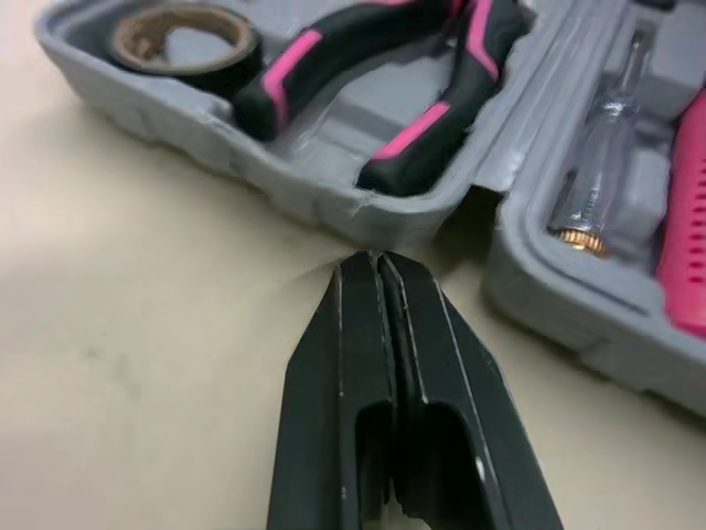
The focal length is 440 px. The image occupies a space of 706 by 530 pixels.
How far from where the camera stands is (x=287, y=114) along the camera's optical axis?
110mm

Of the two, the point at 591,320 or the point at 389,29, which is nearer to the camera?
the point at 591,320

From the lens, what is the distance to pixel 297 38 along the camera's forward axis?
0.11 metres

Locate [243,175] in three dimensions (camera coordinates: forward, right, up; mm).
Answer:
(106, -27, 22)

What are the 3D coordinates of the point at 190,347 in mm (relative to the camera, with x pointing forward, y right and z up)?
(94, -36, -18)

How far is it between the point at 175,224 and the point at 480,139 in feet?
0.26

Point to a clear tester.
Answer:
[601, 182]

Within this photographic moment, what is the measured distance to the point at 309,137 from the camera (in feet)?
0.38

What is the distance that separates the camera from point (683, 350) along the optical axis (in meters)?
0.08

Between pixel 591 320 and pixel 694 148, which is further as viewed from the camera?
pixel 694 148

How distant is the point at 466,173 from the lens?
9.4cm

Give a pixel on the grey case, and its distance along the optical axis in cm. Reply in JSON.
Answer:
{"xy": [320, 200], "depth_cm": 9.5}

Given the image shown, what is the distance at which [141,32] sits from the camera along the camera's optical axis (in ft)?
0.40

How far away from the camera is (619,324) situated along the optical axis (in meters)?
0.08

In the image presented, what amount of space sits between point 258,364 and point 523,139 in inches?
3.23

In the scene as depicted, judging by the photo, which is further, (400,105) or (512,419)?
(400,105)

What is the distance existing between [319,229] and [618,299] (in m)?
0.07

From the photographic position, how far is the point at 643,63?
0.444ft
